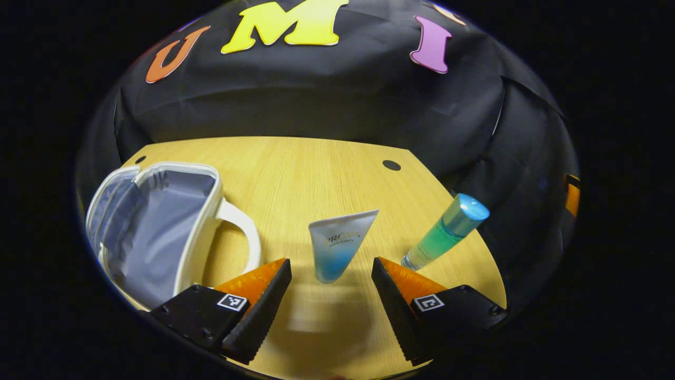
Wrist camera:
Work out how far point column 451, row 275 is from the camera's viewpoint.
Roughly 0.196 m
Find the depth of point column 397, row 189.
Roughly 0.343 m
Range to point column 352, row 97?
Roughly 0.394 m
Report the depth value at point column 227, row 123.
Roughly 0.384 m
